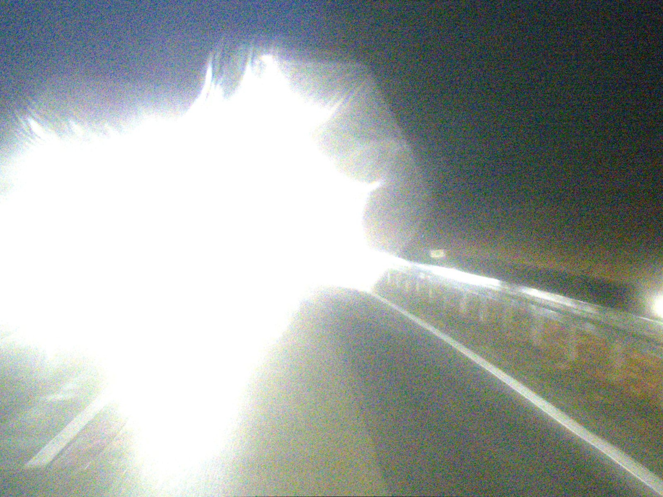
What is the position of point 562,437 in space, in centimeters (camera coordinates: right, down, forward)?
(167, 136, 1025)

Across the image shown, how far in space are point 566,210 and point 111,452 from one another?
784 inches

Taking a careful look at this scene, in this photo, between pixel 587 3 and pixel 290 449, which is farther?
pixel 587 3

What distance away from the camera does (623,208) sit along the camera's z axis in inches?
918

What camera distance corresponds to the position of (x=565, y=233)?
25123 mm

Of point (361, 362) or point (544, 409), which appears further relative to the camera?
point (361, 362)

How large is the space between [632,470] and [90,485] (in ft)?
10.8

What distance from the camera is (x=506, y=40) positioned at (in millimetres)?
34407

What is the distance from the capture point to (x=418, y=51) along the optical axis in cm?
4985

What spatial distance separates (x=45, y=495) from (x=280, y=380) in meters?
5.85

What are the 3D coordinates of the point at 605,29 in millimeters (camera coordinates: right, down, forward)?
(5467, -4339, 28263)

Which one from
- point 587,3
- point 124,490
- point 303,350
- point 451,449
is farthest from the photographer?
point 587,3

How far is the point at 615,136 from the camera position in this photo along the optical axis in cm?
3270

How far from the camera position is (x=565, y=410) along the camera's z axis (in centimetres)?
1151

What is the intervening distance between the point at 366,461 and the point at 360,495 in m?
1.12

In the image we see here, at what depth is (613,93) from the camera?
99.8 feet

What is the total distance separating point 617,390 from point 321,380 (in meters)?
2.81

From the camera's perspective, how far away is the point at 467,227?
130 ft

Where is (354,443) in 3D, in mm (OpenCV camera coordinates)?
(154, 1299, 9503)

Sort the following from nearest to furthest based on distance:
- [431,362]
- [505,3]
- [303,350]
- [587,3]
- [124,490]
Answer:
[124,490] → [431,362] → [303,350] → [587,3] → [505,3]

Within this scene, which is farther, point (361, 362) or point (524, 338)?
point (524, 338)

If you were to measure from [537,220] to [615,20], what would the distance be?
14.4 ft

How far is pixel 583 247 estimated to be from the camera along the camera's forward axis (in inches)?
875
